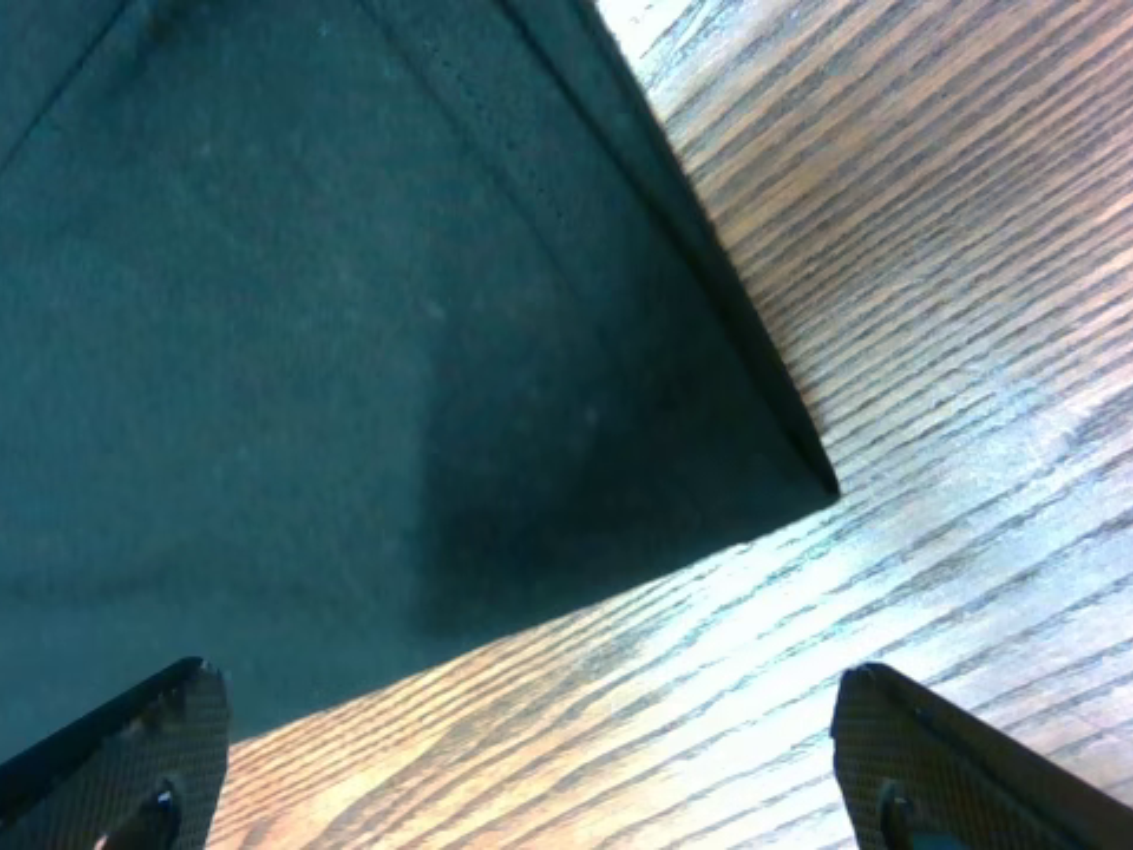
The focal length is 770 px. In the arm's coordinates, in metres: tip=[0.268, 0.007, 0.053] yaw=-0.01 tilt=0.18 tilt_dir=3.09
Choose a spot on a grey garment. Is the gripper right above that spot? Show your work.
Grey garment: at (303, 393)
Where the gripper would land: (587, 470)
Offset right in the picture ≈ -0.059 m
Offset up in the picture ≈ 0.012 m
Picture right, in the arm's axes = (cos(yaw), sin(yaw)) = (cos(-0.01), sin(-0.01)) = (1.000, -0.010)
Picture up, in the arm's axes = (-sin(yaw), cos(yaw)) = (0.010, 1.000)
Move = offset right × picture right + offset up × picture up = -0.059 × (1.000, -0.010) + 0.012 × (0.010, 1.000) = (-0.059, 0.013) m
New position = tip + move = (0.268, 0.007) + (-0.059, 0.013) = (0.209, 0.020) m
Distance to move = √((-0.059)² + 0.013²) = 0.060 m
Lined up (within 0.02 m)? 0.060 ≥ 0.02, so no
